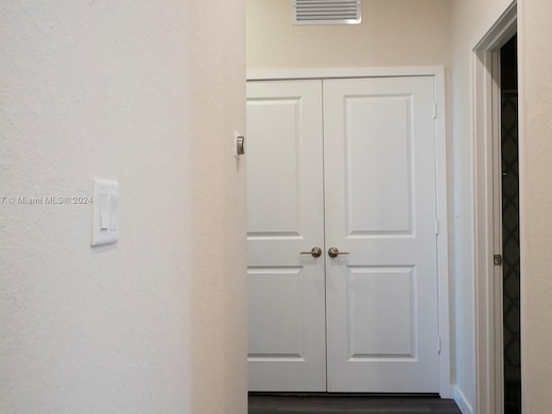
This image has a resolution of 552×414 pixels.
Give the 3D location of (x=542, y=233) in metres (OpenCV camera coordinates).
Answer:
(0.89, 0.09, 1.30)

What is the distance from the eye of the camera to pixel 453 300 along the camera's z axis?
2487 mm

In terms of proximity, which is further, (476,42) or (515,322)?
(515,322)

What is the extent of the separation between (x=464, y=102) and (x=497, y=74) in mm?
247

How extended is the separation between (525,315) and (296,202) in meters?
1.50

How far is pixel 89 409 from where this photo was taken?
0.61 meters

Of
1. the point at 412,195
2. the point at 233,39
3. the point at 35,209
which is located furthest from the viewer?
the point at 412,195

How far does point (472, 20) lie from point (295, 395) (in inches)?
96.7

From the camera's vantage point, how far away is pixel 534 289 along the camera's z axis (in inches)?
53.3

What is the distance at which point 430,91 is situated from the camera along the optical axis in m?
2.53

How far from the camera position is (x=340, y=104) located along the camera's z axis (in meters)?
2.59

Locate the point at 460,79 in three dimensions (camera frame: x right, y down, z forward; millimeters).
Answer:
(1095, -760, 2328)

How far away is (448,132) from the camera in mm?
2512

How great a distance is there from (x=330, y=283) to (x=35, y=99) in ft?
7.55

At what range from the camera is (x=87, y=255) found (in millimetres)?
599

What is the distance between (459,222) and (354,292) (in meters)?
0.78

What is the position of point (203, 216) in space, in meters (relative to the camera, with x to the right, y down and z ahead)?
(-0.20, 0.02, 1.14)

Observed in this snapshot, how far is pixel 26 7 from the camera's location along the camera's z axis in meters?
0.46

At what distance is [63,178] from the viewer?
536 mm

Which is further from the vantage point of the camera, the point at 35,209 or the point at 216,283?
the point at 216,283

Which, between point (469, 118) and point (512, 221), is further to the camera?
point (512, 221)

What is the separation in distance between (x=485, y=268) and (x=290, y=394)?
57.8 inches

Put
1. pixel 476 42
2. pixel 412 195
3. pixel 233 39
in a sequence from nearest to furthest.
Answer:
pixel 233 39 < pixel 476 42 < pixel 412 195
